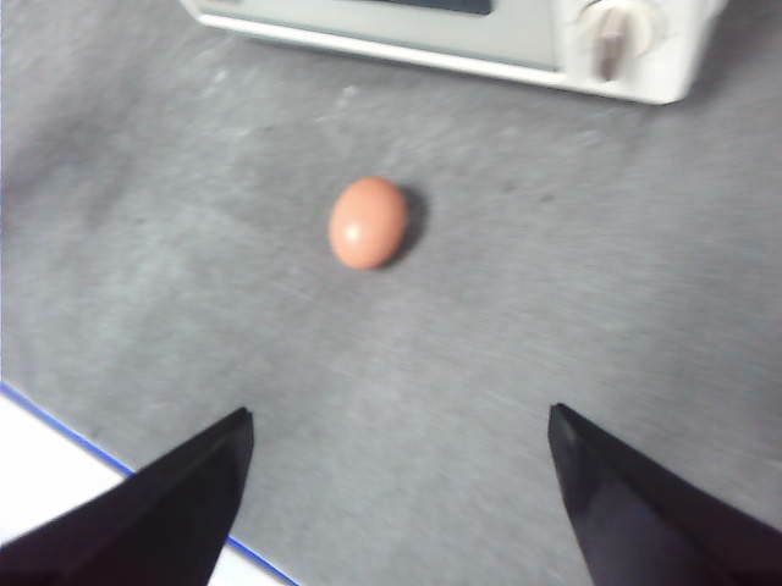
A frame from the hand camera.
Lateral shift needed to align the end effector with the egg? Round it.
Left: 0.02 metres.
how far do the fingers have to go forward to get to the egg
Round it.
About 0.21 metres.
